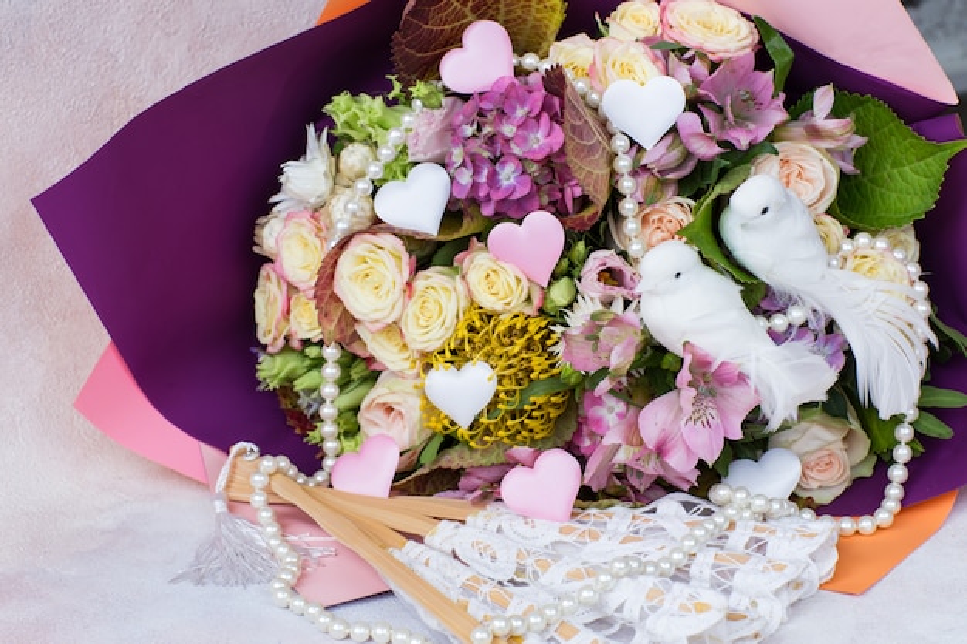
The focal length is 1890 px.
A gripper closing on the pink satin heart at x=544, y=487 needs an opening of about 4.1 cm.
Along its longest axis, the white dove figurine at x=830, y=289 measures 13.2 cm.
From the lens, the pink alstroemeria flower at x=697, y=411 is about 91.2 cm away.
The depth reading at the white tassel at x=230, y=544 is 95.3 cm.
